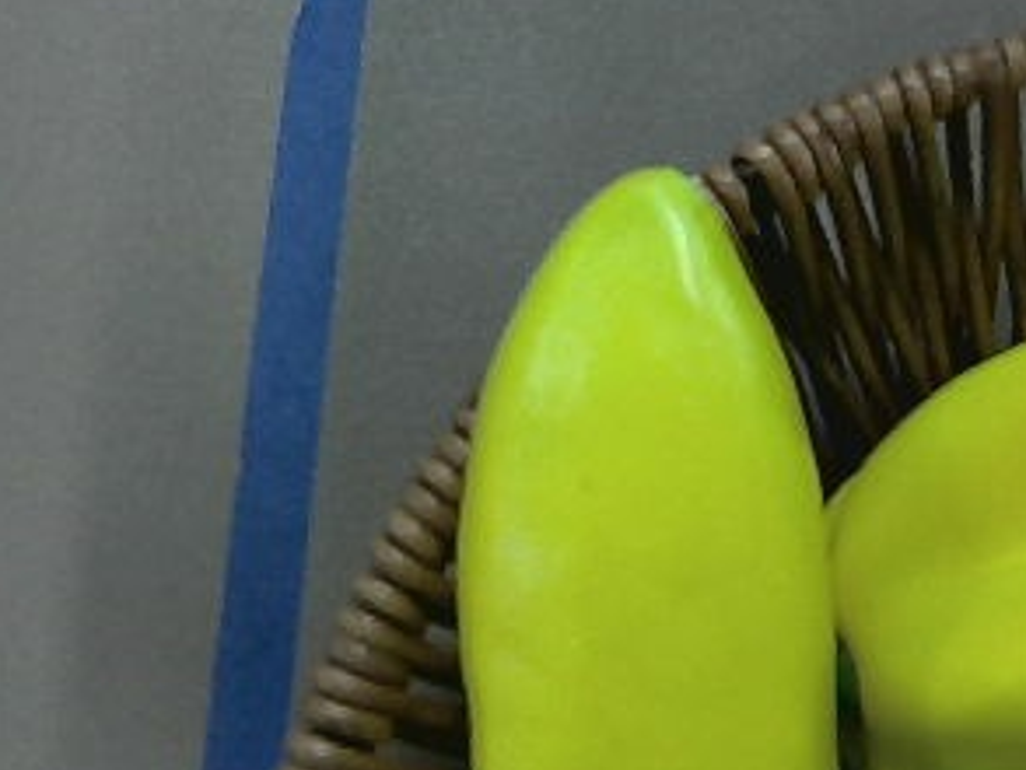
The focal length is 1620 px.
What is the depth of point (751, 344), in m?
0.15
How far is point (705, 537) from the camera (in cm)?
13.7
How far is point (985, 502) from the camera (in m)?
0.15
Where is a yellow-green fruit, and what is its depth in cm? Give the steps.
Pixel: (649, 649)
Edges: (459, 611), (829, 589)
Apparent size = √((829 - 459)² + (611 - 589)²) = 371 px
Physical size ≈ 3.3 cm
Depth = focal length · physical size / apparent size = 1620 · 3.3 / 371 = 14.4 cm
